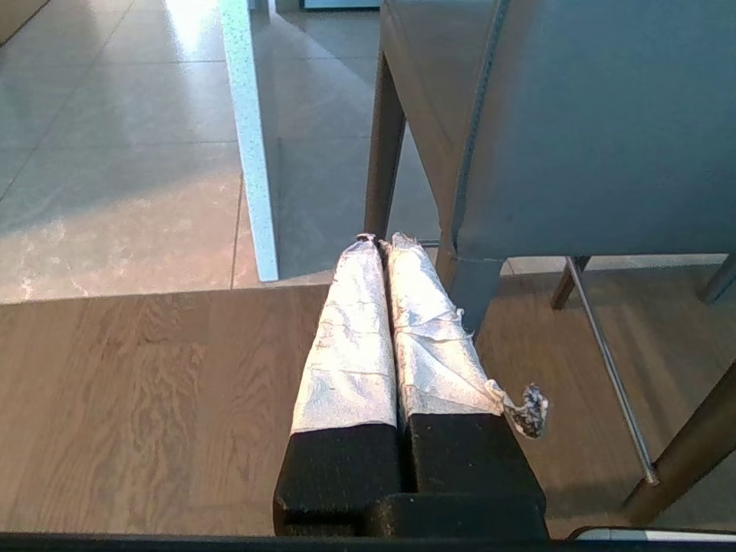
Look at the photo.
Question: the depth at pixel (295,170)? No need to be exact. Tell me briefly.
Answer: Looks like 52 inches.

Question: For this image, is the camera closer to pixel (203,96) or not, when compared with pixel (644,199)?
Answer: Nope.

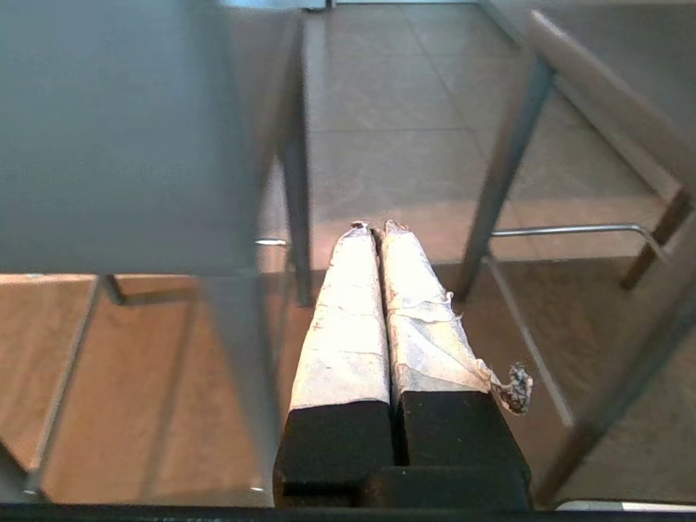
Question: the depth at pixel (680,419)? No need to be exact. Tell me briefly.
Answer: Looks like 32 inches.

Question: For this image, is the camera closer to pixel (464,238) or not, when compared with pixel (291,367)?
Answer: Nope.

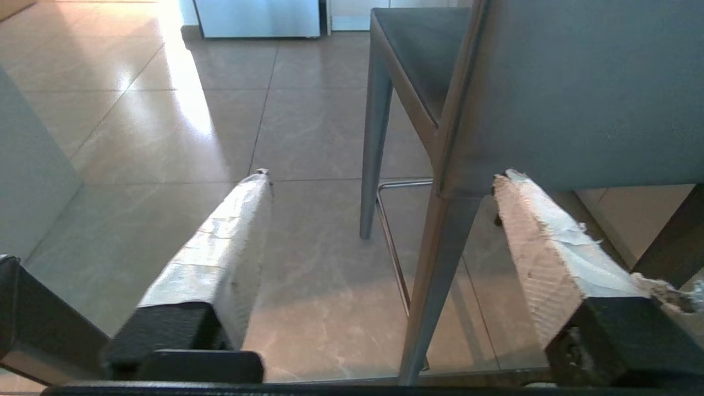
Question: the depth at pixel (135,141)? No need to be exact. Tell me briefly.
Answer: Looks like 48 inches.

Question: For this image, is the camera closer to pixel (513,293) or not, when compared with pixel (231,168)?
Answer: Yep.

